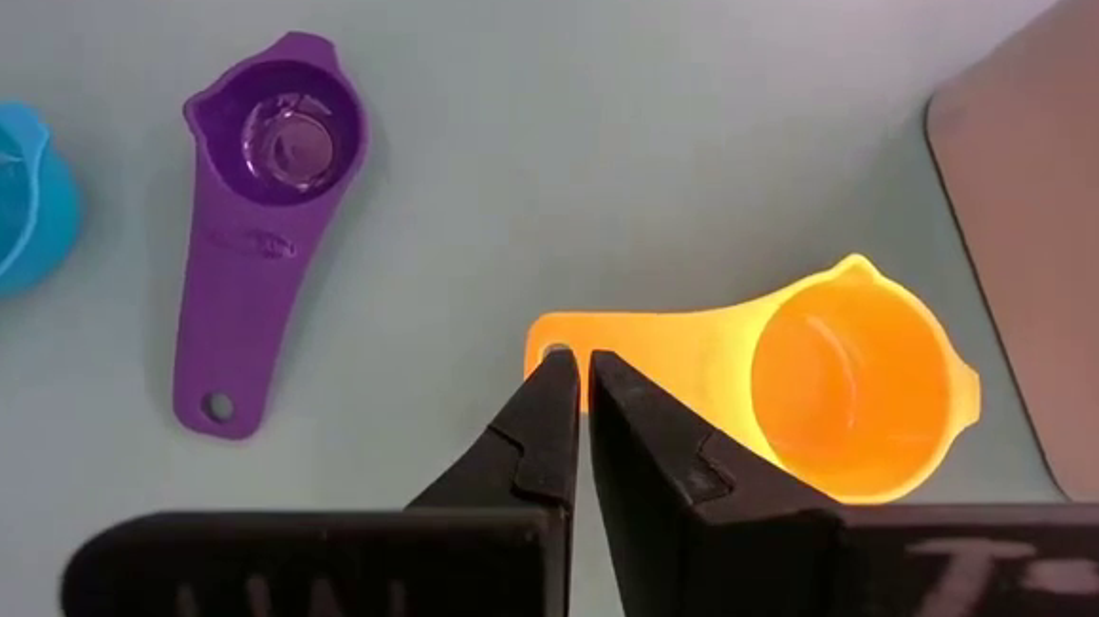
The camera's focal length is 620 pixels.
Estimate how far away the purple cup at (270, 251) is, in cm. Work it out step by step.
True size ≈ 12.2 cm
Opposite edges: (264, 410), (279, 40)
Size in the image = √((279 − 264)² + (410 − 40)²) = 370 px
Depth = focal length × true size ÷ size in the image = 620 × 12.2 ÷ 370 = 20.4 cm
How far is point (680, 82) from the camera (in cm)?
24.5
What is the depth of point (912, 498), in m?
0.236
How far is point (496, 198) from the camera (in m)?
0.231
